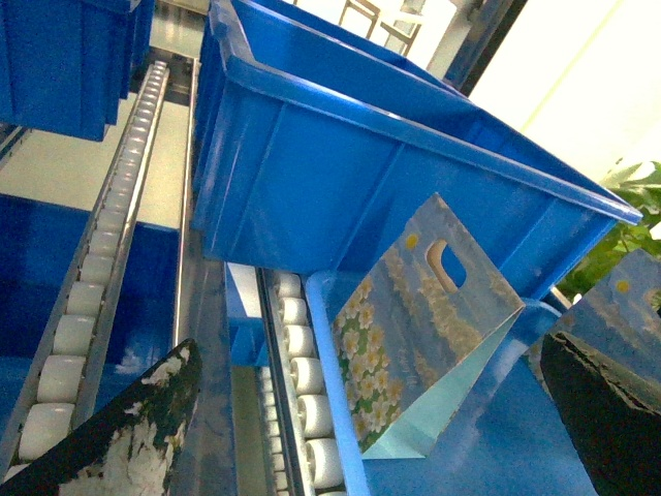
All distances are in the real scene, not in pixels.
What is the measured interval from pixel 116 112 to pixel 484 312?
503 mm

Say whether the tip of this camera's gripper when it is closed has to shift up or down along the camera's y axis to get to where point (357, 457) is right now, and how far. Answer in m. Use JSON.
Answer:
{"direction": "down", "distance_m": 0.106}

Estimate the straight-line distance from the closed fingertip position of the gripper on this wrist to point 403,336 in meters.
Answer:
0.189

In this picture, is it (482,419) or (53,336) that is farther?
(482,419)

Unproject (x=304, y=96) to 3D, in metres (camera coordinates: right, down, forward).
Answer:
(-0.025, -0.109, 0.280)

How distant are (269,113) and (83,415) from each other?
9.17 inches

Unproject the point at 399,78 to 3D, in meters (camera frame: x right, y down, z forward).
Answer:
(0.090, -0.283, 0.652)

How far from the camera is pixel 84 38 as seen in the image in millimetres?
425

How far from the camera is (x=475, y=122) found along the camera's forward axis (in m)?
0.723

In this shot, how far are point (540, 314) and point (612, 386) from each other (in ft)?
1.568

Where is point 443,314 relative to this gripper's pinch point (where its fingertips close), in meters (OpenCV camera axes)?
(0.054, 0.013, 0.157)

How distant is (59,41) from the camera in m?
0.416

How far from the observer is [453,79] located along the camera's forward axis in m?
0.851

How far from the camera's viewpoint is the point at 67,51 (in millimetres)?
423

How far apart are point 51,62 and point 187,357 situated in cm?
48.5

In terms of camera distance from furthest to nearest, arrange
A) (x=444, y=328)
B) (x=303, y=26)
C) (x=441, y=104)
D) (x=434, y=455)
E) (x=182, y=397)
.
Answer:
(x=441, y=104) > (x=303, y=26) > (x=434, y=455) > (x=444, y=328) > (x=182, y=397)

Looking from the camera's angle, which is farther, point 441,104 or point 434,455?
point 441,104

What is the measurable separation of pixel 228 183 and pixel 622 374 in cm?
28.7

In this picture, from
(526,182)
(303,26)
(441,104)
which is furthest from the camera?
(441,104)

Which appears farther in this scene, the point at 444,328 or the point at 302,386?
the point at 302,386

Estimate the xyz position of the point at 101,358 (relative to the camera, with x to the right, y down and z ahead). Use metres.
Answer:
(-0.175, 0.074, 0.301)

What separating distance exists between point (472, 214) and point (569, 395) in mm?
331

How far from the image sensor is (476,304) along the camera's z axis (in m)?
0.238

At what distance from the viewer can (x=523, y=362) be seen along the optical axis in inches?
17.81

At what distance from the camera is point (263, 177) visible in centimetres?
32.0

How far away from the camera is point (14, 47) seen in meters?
0.412

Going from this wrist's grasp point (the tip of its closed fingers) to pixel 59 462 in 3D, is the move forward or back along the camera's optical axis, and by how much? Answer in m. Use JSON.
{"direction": "back", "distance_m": 0.038}
